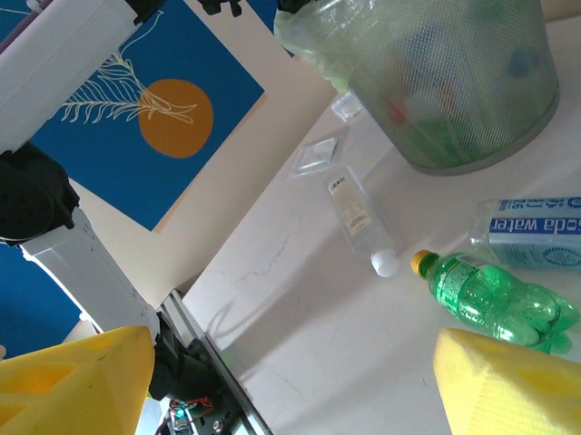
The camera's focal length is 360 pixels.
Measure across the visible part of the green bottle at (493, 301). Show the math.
Real span ≈ 15.3 cm
Endpoints: (411, 265), (565, 333)
Apparent span = √((565 − 411)² + (333 − 265)²) = 168 px
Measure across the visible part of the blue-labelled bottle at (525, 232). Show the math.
Real span ≈ 6.5 cm
Endpoints: (525, 198), (525, 267)
Apparent span = 267 − 198 = 69 px
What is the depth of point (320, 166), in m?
0.720
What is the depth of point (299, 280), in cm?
56.2
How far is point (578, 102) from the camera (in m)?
0.422
